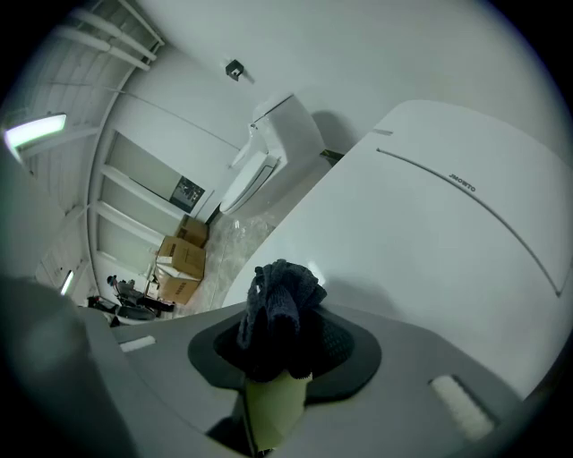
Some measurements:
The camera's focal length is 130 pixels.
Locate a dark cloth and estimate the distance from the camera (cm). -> (x=282, y=303), 7.2 cm
